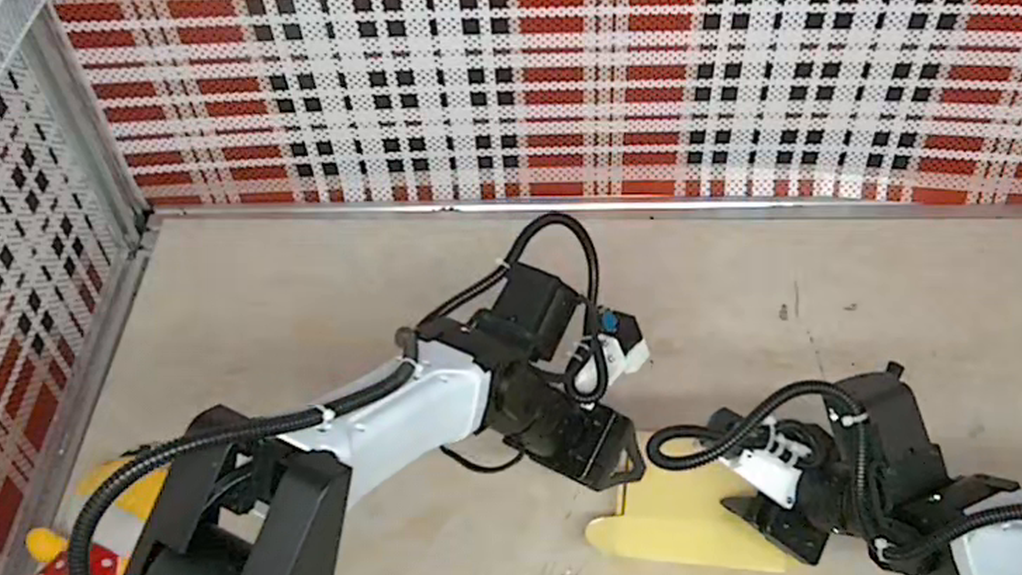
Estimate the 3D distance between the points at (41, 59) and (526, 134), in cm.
51.7
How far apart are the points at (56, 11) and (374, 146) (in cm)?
35.7
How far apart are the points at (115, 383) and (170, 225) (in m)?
0.23
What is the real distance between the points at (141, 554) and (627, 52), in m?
0.77
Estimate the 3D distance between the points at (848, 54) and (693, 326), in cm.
34.4
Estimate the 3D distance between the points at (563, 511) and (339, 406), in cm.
42.0
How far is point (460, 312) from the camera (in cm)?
80.5
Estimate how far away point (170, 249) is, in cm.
121.4
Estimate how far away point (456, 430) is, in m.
0.69
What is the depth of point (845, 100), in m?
1.18
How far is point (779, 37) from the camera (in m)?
1.11
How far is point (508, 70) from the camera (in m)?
1.14
